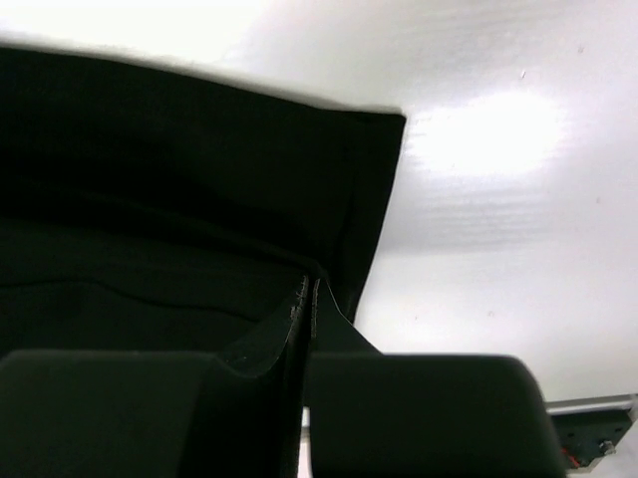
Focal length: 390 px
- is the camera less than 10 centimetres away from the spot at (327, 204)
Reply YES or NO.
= NO
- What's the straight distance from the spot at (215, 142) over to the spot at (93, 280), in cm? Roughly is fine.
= 10
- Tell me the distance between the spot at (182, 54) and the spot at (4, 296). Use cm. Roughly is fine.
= 15
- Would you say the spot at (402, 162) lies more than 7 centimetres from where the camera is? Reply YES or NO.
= YES
